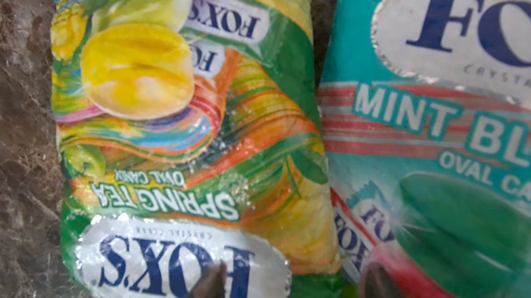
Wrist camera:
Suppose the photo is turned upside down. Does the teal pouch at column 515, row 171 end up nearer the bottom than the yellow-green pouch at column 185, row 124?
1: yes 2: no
2: no

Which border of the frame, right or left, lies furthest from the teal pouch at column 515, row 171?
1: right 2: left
2: left

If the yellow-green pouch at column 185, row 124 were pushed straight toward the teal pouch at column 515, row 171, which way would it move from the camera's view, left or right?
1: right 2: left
1: right

